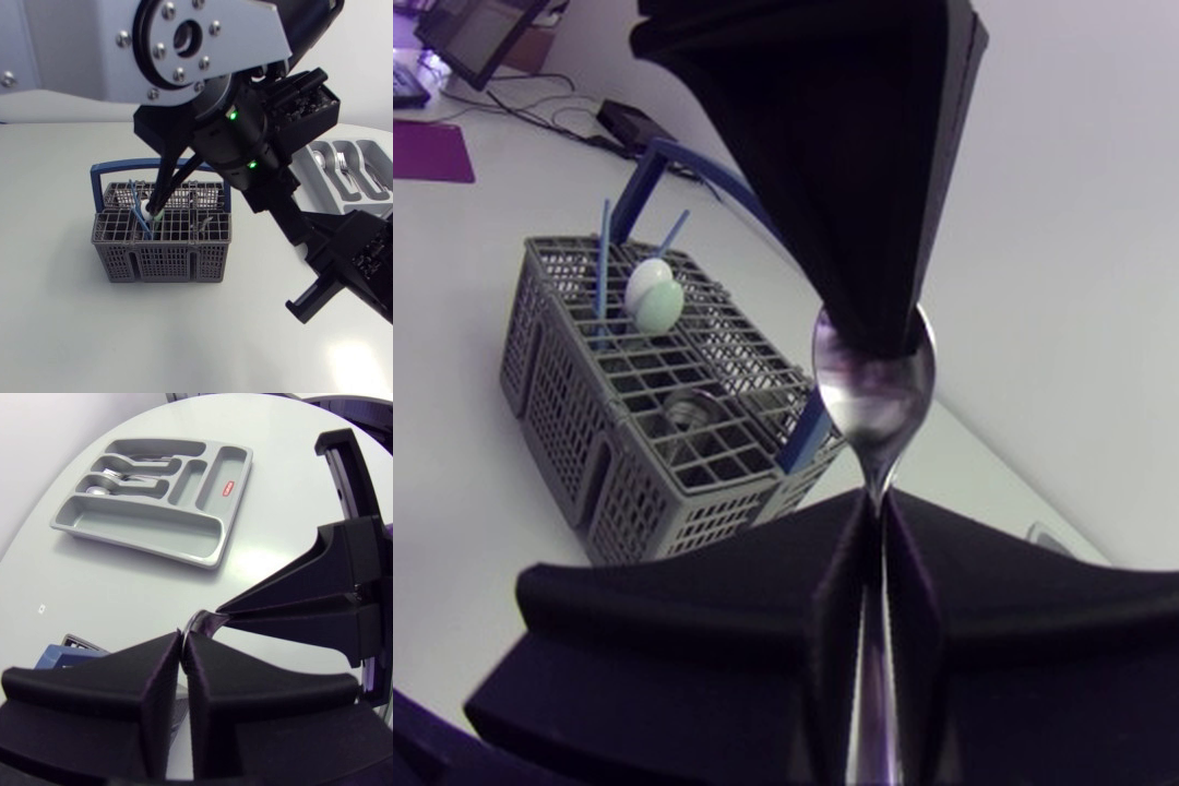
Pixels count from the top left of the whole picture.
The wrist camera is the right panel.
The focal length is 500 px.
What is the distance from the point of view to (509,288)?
433 mm

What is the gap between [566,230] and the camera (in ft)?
1.887

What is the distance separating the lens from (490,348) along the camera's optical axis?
0.364 meters

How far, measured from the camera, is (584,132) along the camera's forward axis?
92.7 centimetres

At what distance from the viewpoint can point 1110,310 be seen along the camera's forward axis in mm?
585

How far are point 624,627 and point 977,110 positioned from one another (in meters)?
0.833

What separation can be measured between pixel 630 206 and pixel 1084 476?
689 millimetres

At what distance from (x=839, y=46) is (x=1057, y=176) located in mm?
714

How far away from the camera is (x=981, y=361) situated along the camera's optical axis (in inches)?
28.29

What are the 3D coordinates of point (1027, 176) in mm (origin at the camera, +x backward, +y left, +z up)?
(-628, -351, 328)

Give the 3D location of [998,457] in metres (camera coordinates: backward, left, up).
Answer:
(-0.703, -0.321, -0.102)

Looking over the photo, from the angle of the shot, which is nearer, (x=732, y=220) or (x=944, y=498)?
(x=944, y=498)

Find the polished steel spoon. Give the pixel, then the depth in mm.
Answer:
(868,393), 103 mm

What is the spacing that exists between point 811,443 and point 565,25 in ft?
7.624

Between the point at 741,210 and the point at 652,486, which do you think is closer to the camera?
the point at 652,486

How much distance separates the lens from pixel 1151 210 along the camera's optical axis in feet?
1.711

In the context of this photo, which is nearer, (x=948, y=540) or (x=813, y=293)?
(x=948, y=540)

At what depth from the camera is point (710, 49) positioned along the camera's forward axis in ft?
0.200
